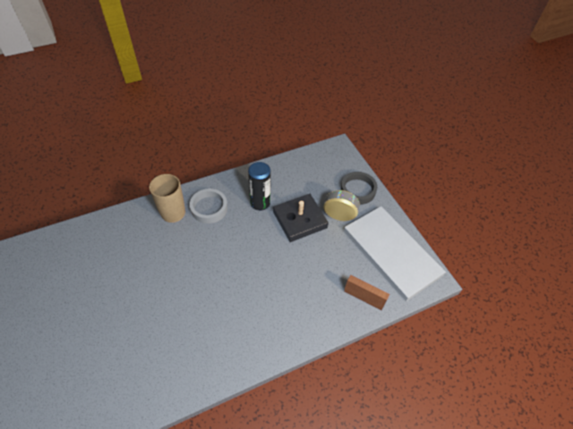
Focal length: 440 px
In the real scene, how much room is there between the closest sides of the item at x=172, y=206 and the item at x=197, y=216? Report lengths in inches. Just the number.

0.5

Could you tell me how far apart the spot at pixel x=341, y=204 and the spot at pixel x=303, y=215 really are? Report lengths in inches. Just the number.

3.9

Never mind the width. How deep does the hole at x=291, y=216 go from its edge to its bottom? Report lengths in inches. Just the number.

0.9

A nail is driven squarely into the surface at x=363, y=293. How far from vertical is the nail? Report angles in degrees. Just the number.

89

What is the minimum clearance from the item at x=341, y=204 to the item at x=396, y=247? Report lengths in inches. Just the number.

0.3

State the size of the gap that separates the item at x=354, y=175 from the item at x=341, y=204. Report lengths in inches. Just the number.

1.3

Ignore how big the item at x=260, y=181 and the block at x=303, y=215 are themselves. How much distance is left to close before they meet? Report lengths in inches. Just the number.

0.7

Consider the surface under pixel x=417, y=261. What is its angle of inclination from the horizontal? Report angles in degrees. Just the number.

0

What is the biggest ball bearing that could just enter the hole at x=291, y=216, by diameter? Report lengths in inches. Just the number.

0.9

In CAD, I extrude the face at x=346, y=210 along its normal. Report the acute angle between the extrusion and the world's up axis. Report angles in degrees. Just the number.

90

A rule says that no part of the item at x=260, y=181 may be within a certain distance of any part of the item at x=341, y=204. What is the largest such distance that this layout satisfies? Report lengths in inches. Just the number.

5.4

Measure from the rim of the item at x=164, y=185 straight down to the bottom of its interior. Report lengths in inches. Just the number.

4.2

